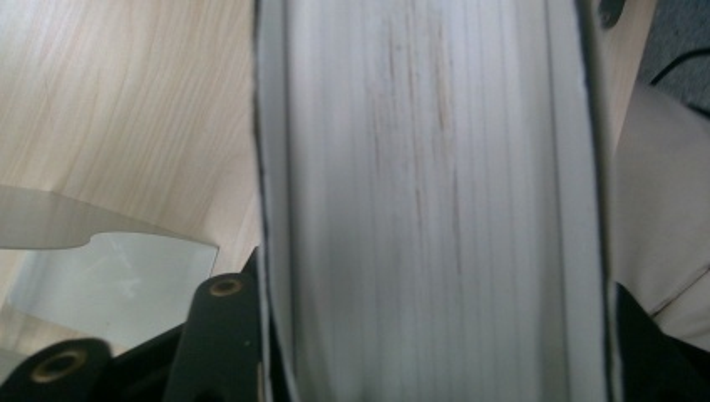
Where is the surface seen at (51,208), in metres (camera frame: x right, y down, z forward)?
(-0.222, 0.005, 0.263)

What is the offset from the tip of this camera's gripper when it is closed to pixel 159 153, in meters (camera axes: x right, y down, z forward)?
(-0.152, -0.043, 0.151)

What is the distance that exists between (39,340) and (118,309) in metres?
0.060

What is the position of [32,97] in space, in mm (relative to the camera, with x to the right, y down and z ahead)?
(-245, -78, 274)

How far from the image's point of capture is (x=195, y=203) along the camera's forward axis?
259 mm

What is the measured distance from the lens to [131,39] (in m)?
0.275

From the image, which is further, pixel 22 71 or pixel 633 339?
pixel 22 71

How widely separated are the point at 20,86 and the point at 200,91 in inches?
5.51

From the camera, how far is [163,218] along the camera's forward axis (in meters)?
0.259

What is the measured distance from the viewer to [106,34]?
0.276m

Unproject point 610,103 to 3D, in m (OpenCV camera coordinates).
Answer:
(0.180, -0.069, 0.254)

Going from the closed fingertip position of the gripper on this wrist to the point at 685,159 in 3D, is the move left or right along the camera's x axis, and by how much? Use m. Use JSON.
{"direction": "right", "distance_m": 0.271}

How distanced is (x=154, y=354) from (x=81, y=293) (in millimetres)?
252

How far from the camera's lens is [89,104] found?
271 millimetres

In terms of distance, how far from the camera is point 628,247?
12.64 inches

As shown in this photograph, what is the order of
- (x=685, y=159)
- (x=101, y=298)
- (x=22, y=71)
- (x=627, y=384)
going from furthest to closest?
(x=685, y=159) > (x=22, y=71) > (x=101, y=298) > (x=627, y=384)

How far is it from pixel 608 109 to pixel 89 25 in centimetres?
39.0

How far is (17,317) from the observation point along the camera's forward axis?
257 mm

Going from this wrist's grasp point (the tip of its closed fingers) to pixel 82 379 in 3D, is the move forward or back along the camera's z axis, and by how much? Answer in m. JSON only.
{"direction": "back", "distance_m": 0.059}

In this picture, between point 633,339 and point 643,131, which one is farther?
point 643,131

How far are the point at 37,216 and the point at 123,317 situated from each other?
0.323ft

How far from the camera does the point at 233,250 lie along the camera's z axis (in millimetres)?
255

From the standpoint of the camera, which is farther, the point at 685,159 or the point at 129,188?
the point at 685,159

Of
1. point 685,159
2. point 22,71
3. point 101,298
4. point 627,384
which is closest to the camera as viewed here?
point 627,384

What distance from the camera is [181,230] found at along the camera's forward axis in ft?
0.846

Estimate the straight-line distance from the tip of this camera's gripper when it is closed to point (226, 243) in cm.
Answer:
17.5

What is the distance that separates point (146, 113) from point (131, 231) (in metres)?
0.088
